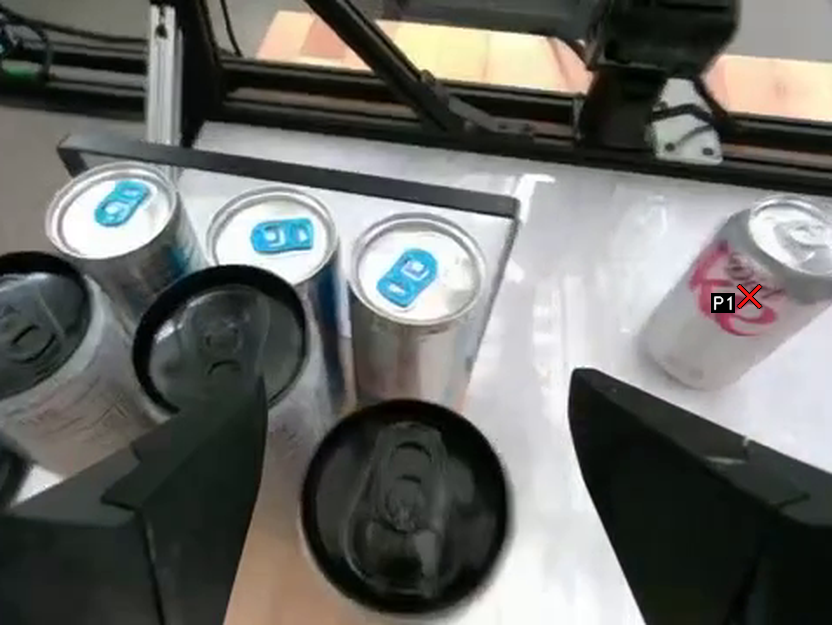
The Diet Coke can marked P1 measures 6.6 centimetres across.
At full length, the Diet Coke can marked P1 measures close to 12.3 centimetres.
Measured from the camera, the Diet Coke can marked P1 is 29.4 centimetres away.
